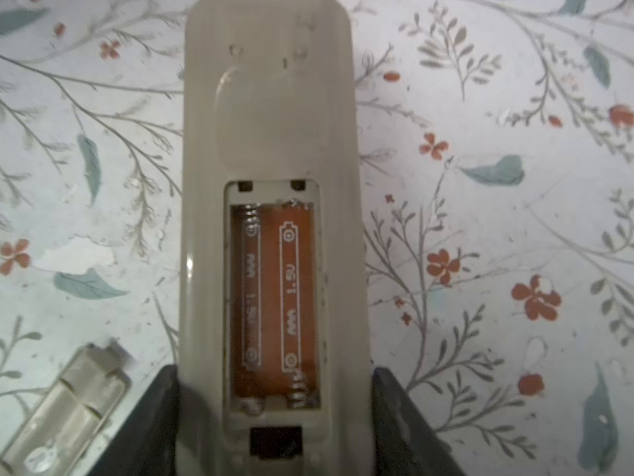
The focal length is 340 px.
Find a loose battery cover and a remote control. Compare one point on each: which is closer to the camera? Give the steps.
Loose battery cover: pixel (56, 429), depth: about 12.3 cm
Remote control: pixel (268, 105), depth: about 8.8 cm
Comparison: 8.8 < 12.3
Closer: remote control
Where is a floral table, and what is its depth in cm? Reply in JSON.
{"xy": [534, 211], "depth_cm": 14.4}
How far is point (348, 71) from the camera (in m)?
0.095
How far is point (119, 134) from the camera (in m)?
0.163
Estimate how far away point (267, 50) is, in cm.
9.2
